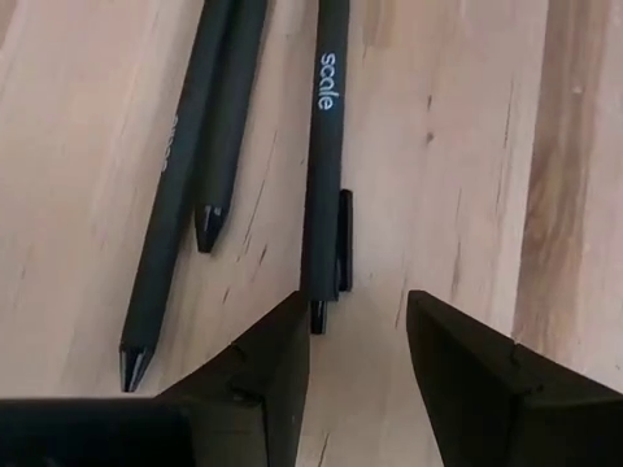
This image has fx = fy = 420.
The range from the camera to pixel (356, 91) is 5 inches.
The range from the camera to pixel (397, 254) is 5 inches.
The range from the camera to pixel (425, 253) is 5 inches.
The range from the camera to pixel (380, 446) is 5 inches.
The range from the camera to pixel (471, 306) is 5 inches.
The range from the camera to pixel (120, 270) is 5 inches.
